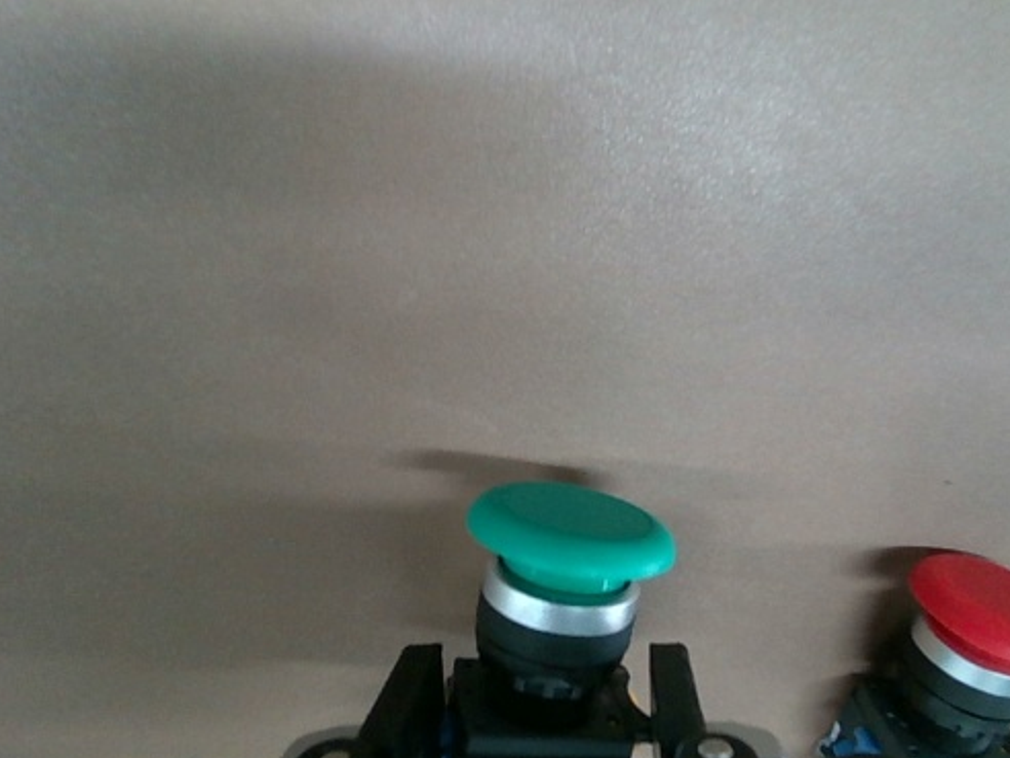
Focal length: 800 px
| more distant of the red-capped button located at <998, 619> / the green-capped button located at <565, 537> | red-capped button |
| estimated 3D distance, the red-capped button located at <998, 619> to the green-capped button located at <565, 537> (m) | 0.101 |
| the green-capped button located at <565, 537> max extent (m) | 0.036 |
